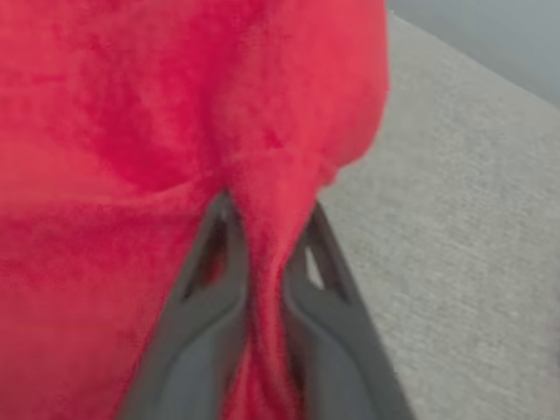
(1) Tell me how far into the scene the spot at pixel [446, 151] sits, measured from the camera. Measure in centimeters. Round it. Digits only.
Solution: 25
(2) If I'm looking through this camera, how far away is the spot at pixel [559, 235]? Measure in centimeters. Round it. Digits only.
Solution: 25
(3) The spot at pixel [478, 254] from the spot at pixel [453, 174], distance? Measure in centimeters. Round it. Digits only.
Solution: 3
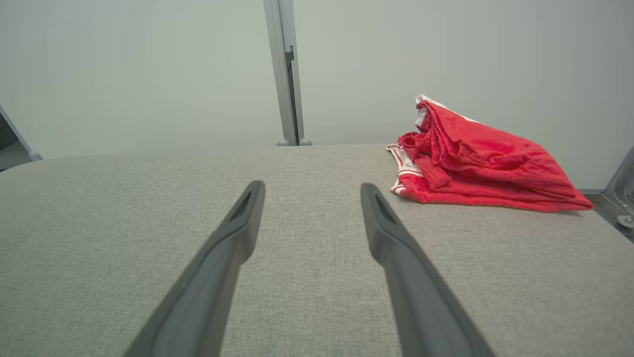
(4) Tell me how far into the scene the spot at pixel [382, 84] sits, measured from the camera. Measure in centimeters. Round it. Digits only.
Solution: 64
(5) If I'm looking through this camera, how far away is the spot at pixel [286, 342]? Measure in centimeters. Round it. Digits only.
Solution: 18
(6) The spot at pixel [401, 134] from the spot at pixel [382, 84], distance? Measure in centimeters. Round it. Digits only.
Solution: 16
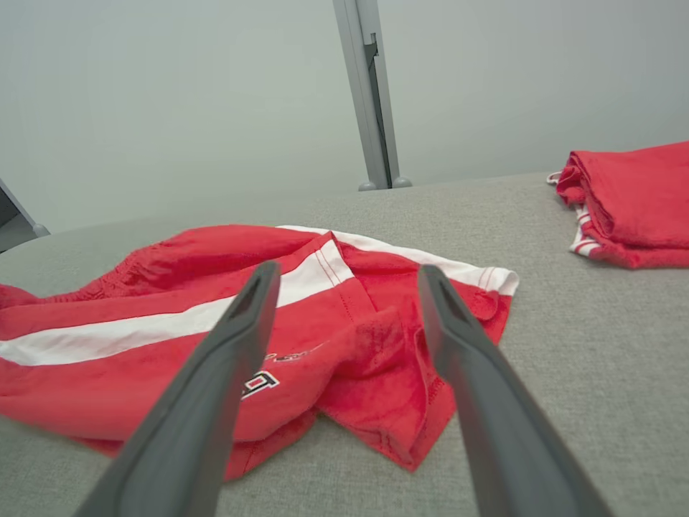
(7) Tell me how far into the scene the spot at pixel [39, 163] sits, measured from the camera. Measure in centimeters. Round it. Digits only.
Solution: 86
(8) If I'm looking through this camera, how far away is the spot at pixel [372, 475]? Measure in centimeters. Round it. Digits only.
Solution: 17
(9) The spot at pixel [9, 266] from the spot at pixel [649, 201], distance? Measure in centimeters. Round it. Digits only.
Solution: 74
